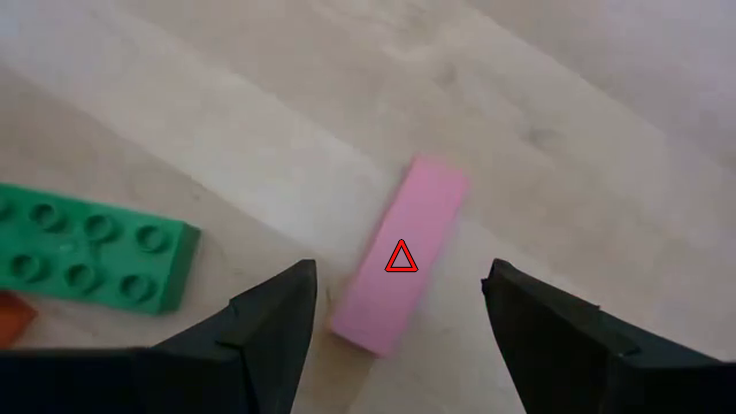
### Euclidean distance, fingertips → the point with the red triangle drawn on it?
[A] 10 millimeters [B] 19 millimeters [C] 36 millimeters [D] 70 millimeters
C

